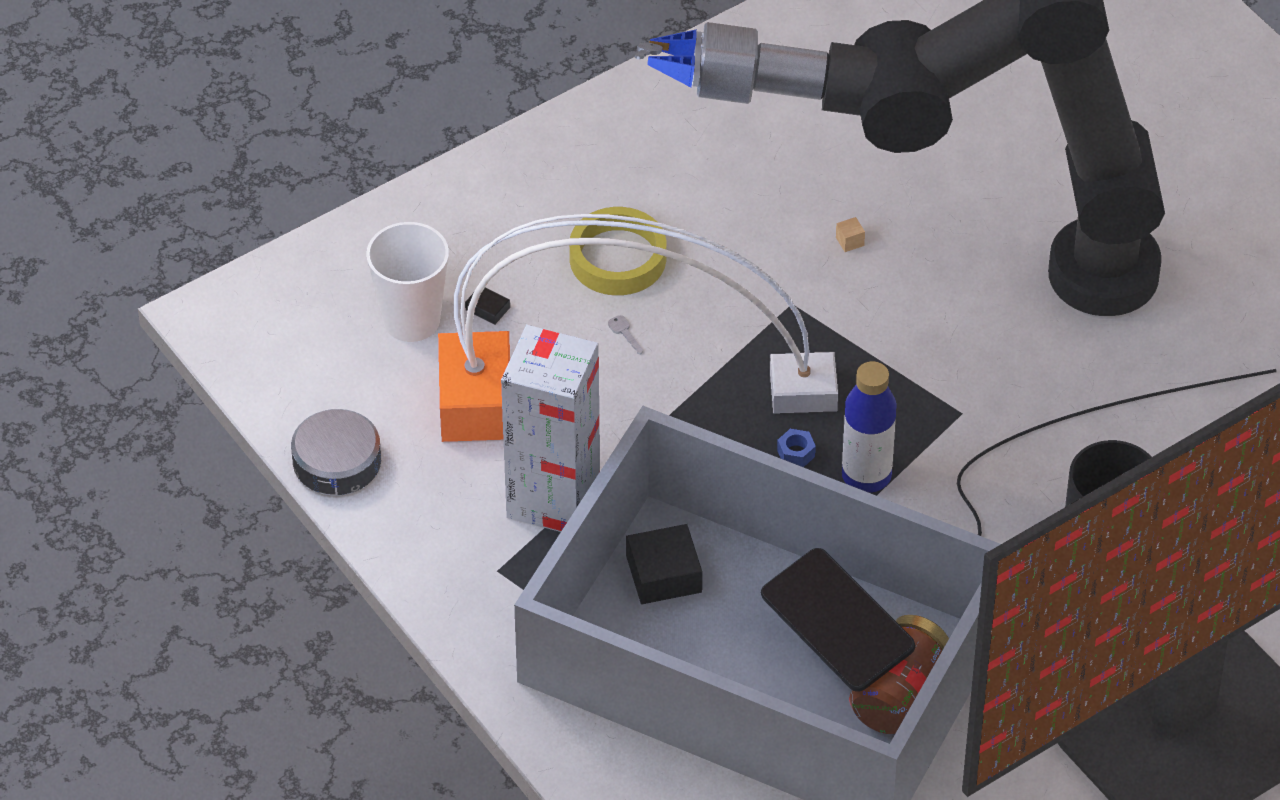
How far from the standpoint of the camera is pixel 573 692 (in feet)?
13.61

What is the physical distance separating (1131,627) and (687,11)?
2.03 metres

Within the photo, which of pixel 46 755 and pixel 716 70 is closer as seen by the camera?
pixel 716 70

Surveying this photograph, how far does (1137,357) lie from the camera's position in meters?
4.43

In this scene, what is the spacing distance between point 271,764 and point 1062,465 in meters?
1.13

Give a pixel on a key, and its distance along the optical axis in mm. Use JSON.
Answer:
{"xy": [647, 50], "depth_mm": 4187}

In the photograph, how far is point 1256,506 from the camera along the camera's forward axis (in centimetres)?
389.3

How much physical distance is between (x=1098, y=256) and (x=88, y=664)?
135.5 centimetres

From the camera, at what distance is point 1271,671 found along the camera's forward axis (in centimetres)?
417.6

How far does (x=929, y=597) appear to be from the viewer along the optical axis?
4221mm

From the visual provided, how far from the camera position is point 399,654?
513.3cm

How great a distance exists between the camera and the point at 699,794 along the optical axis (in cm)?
410.2

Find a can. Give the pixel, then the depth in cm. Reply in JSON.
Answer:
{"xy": [336, 452], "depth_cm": 430.9}

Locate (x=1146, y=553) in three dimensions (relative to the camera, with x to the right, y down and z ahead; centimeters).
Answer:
(42.9, 13.0, 382.6)

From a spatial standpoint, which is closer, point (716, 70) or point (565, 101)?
point (716, 70)

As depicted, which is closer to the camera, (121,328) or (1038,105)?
(1038,105)

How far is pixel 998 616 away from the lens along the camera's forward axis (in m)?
3.74

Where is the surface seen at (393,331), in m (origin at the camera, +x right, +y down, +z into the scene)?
(-0.242, -0.067, 4.435)

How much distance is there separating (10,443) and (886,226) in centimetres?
128.7
